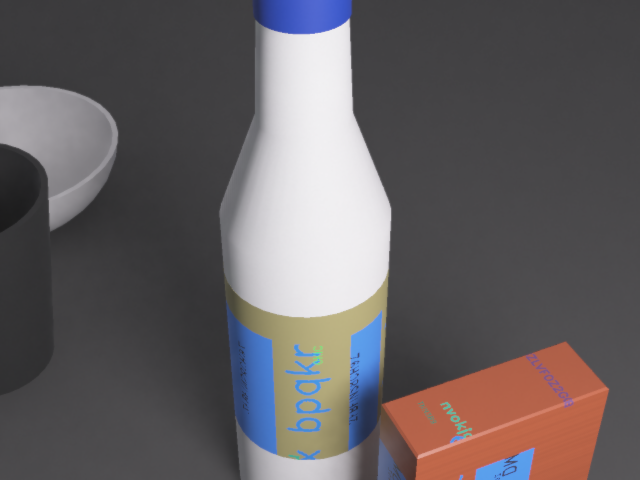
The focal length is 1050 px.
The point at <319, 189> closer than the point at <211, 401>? Yep.
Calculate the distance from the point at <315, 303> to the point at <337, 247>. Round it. Around 1 inch.
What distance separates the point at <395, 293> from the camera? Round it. Around 21 inches.
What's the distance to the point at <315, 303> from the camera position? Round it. Around 14 inches.
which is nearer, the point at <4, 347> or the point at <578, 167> The point at <4, 347>.
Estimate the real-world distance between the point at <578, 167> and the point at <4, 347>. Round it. Around 14 inches.
